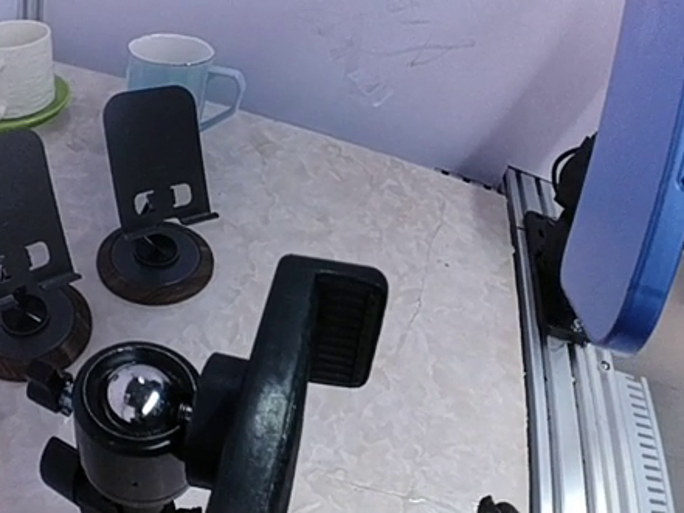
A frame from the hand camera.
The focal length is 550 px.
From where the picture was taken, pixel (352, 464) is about 0.329 metres away.
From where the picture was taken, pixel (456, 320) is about 0.459 metres away.
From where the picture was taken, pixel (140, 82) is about 0.463 metres away.
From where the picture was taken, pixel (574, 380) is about 0.440 metres away.
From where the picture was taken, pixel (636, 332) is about 0.086 metres away.
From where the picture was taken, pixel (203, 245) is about 0.440 metres away.
